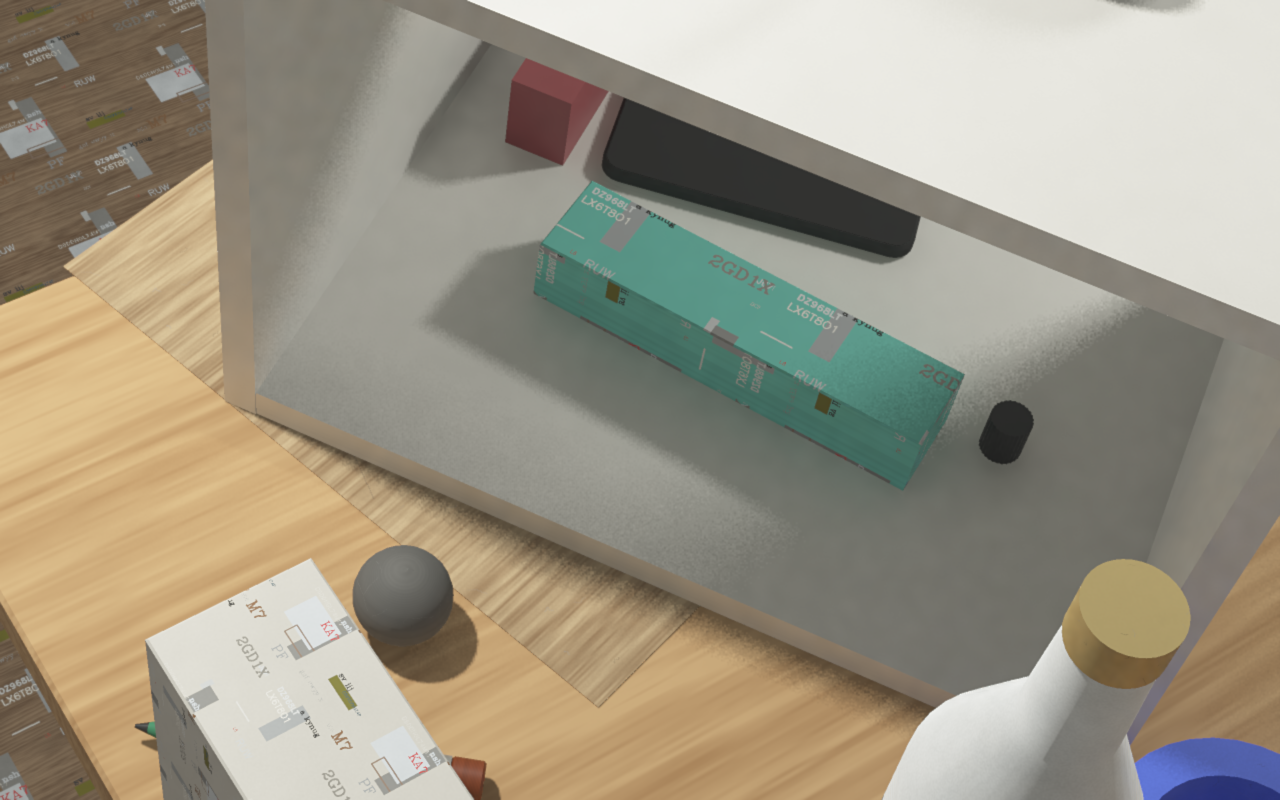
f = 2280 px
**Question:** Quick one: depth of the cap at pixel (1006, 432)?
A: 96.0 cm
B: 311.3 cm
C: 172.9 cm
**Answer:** A

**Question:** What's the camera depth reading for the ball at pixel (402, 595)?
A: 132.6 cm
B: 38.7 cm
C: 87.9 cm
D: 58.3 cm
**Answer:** C

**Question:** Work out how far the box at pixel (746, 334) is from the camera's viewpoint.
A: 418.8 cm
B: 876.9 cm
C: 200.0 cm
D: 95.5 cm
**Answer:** D

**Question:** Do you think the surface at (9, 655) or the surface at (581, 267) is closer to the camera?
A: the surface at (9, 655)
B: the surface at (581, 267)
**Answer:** B

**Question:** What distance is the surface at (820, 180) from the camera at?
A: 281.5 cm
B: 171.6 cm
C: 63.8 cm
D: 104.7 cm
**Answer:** D

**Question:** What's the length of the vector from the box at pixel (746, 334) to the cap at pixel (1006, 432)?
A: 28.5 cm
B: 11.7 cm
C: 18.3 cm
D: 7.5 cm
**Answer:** B

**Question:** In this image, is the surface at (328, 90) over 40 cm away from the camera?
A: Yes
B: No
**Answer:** A

